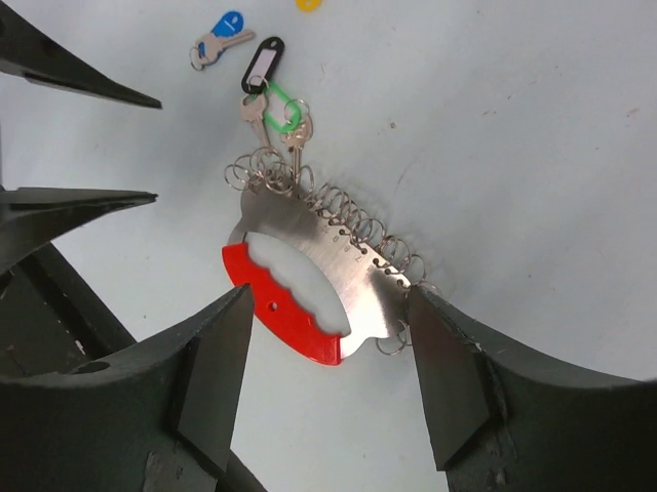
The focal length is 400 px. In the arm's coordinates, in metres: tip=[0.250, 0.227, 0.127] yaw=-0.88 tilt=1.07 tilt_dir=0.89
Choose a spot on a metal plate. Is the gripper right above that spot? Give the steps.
Metal plate: at (329, 257)
Spot straight below the gripper: (391, 299)
Error right in the picture ~ -0.042 m
Error up in the picture ~ 0.028 m
Picture right, in the arm's axes = (cos(yaw), sin(yaw)) = (cos(-0.88), sin(-0.88)) = (0.637, -0.771)
Picture up, in the arm's axes = (-sin(yaw), cos(yaw)) = (0.771, 0.637)
Move = error right * picture right + error up * picture up = -0.042 * (0.637, -0.771) + 0.028 * (0.771, 0.637) = (-0.005, 0.050) m
Goal = tip + move = (0.250, 0.227) + (-0.005, 0.050) = (0.245, 0.277) m
Distance to move = sqrt((-0.005)**2 + 0.050**2) = 0.050 m
Lined up (within 0.02 m)? 0.050 >= 0.02, so no
